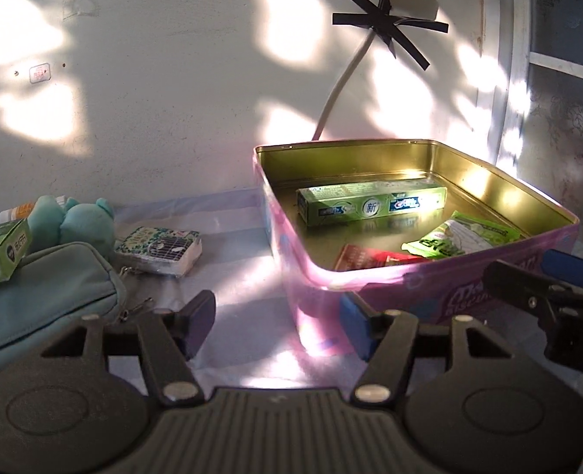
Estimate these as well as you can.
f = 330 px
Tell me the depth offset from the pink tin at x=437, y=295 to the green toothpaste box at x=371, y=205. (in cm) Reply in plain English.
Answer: About 17.4 centimeters further away.
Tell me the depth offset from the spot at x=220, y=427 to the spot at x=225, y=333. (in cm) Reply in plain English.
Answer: About 18.8 centimeters further away.
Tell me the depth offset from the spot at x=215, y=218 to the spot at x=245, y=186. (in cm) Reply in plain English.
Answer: About 9.2 centimeters further away.
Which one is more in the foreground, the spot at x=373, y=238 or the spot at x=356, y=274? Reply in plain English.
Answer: Looks like the spot at x=356, y=274.
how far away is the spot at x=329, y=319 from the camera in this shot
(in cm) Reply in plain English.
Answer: Roughly 20.5 centimeters.
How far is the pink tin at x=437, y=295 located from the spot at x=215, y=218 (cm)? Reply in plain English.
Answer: It's about 28.3 centimeters.
